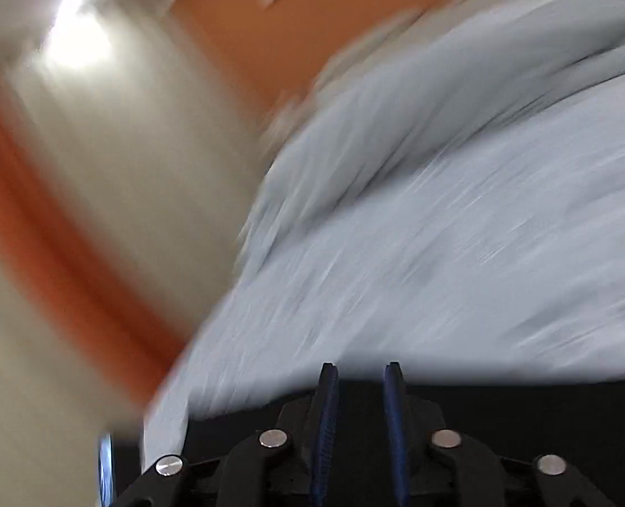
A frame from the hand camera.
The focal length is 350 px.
From where the picture was taken, the pants @ 616,451 is about 0.12 metres away.
From where the picture was taken, the surface at 428,187 is about 0.57 metres away.
From where the picture was taken, the surface at 287,451 is about 0.08 metres away.
From where the picture was taken, the surface at 155,290 is about 1.56 metres away.
From where the picture was taken, the surface at 97,383 is about 1.18 metres away.
From where the picture was taken, the surface at 129,279 is about 1.48 metres away.
The camera sees the surface at 86,268 at a depth of 1.33 metres.
The camera sees the surface at 137,343 at a depth of 1.39 metres.
